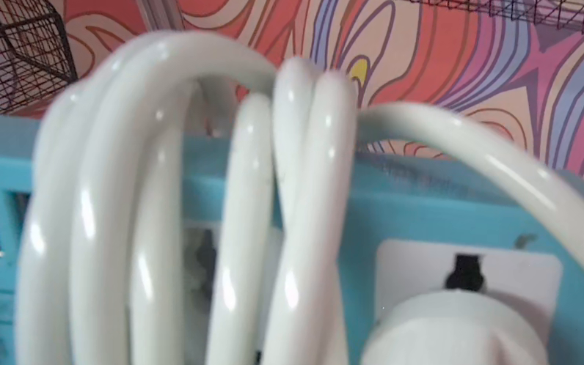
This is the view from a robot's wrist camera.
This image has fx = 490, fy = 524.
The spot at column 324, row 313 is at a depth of 7.8 cm.
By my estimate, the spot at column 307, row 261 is 7.7 cm from the camera.
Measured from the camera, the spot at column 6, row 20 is 65.6 cm away.
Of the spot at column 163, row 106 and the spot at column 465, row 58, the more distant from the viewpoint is the spot at column 465, row 58.
